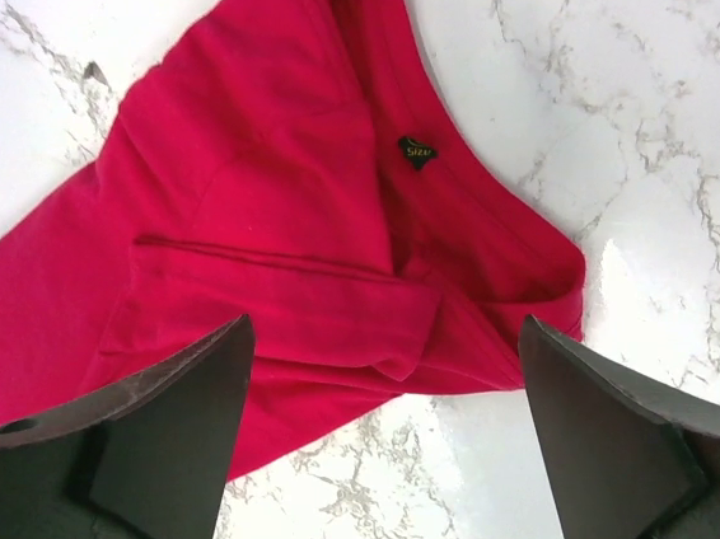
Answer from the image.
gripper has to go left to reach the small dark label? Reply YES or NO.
NO
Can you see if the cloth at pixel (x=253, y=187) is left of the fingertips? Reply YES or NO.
YES
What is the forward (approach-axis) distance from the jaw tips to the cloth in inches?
~4.1 inches
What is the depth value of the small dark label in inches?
~8.6 inches
